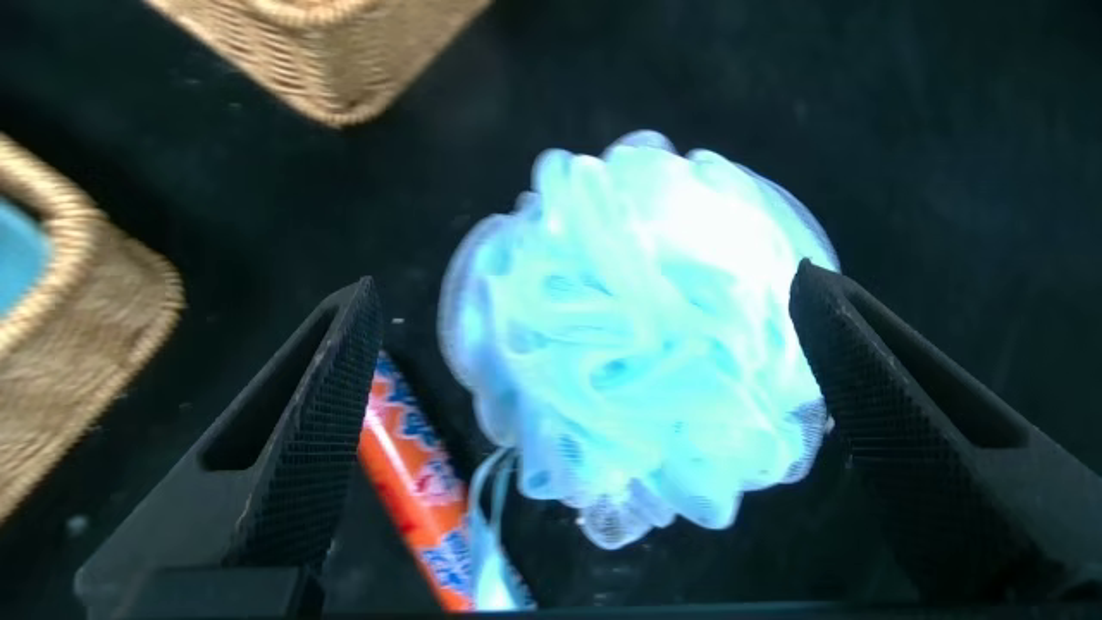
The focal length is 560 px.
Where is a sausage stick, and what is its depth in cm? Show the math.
Location: (414, 500)
Endpoints: (385, 506), (453, 466)
Size in the image = sqrt((453 - 385)^2 + (506 - 466)^2) = 79 px
Physical size ≈ 2.9 cm
Depth = focal length * physical size / size in the image = 560 * 2.9 / 79 = 20.6 cm
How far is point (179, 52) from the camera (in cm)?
27.0
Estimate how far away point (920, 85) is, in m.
0.330
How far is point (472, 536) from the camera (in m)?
0.201
